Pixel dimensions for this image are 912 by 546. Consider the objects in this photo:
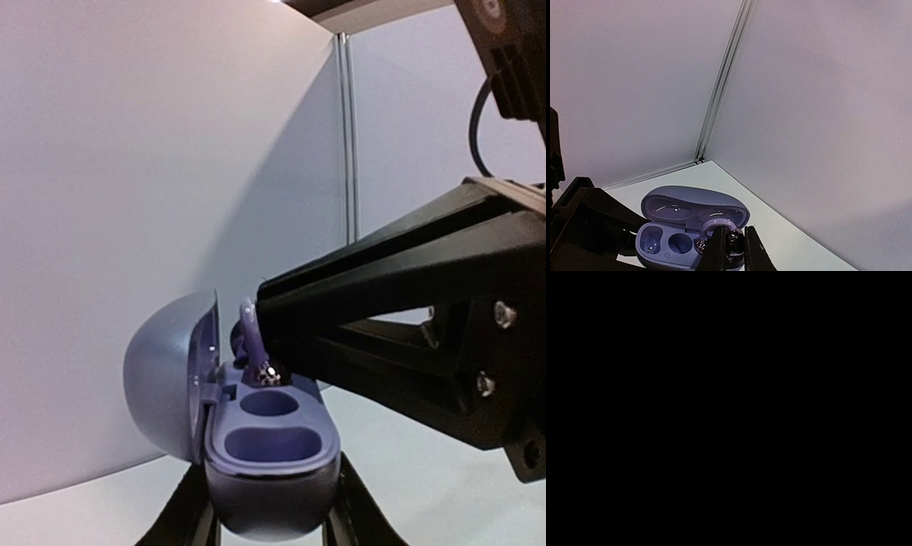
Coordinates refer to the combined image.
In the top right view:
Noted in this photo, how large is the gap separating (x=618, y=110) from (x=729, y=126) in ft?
1.298

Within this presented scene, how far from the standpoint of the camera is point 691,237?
93mm

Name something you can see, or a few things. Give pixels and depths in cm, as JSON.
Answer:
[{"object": "dark glossy earbud", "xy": [732, 244], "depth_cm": 8.4}, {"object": "corner post", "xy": [719, 84], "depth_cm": 69.8}]

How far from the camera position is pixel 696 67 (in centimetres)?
59.4

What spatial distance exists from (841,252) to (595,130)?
0.825 m

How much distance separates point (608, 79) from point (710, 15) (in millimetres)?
356

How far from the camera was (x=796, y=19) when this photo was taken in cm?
49.1

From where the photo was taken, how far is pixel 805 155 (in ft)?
1.778

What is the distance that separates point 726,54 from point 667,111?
0.950ft

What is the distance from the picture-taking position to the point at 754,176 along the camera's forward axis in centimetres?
67.0

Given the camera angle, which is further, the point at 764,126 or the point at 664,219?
the point at 764,126

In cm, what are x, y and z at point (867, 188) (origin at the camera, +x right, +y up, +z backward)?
(37.2, -14.7, -42.8)

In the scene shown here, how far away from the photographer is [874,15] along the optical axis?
341 millimetres

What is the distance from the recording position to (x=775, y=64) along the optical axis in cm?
56.3

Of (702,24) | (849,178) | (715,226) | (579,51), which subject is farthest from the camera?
(702,24)

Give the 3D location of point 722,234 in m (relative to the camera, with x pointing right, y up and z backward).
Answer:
(-0.004, -0.047, -0.082)

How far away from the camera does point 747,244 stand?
73 millimetres

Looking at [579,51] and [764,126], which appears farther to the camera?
[764,126]
